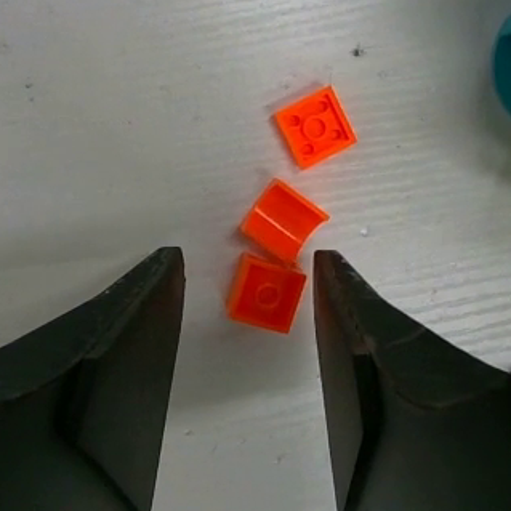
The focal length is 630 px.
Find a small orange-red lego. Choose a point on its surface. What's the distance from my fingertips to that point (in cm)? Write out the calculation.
Where the fingertips would meet: pixel (256, 263), depth ≈ 14.9 cm
Small orange-red lego: pixel (314, 125), depth ≈ 15.7 cm
Forward = object depth - fingertip depth = 15.7 - 14.9 = 0.8 cm
Right of the fingertips ≈ 1.4 cm
Down from the fingertips ≈ -3.4 cm
Straight-line distance = √(forward² + right² + down²) = √(0.8² + 1.4² + (-3.4)²) = 3.8 cm
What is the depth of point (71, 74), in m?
0.15
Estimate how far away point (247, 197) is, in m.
0.16
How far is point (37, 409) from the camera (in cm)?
6.0
